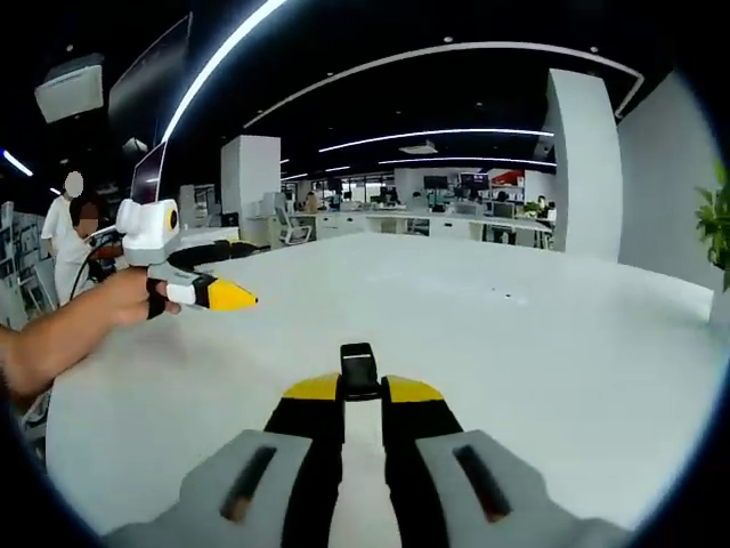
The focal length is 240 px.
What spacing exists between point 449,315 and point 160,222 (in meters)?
0.37

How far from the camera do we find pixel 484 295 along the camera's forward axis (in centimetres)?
35.6

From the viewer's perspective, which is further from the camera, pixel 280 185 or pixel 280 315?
pixel 280 185

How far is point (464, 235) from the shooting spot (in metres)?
2.13

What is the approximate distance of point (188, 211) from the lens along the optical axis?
4.48 metres

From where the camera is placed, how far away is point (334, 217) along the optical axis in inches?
117.70

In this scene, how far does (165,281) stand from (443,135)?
17.600ft

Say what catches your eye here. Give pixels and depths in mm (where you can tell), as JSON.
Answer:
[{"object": "table", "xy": [514, 354], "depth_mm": 202}, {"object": "person", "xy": [71, 234]}, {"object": "pillar", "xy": [584, 166]}]

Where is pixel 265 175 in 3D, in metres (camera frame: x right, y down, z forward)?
(-2.084, -2.055, 4.500)

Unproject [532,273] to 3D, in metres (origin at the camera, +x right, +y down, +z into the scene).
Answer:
(0.383, 0.002, 0.451)

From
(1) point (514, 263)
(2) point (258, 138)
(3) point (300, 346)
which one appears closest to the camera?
(3) point (300, 346)

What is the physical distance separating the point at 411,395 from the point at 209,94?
4046 mm

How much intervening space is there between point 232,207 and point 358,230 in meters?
3.27

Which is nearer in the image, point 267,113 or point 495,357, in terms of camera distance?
point 495,357

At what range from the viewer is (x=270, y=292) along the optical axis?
39.7cm

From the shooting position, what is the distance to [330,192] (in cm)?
503.5

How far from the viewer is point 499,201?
3543 mm

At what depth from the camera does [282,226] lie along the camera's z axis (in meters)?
3.48
